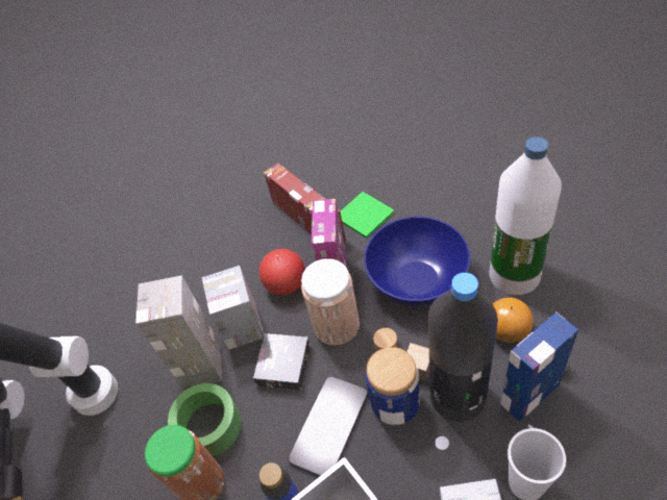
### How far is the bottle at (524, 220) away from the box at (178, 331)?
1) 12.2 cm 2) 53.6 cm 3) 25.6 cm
2

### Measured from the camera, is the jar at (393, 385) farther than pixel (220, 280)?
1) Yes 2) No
2

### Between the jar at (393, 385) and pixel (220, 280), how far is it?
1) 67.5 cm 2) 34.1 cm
2

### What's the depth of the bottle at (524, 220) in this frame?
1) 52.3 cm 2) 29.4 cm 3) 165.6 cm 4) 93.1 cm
4

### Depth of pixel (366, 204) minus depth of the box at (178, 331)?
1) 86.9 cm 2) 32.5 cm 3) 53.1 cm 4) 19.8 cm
2

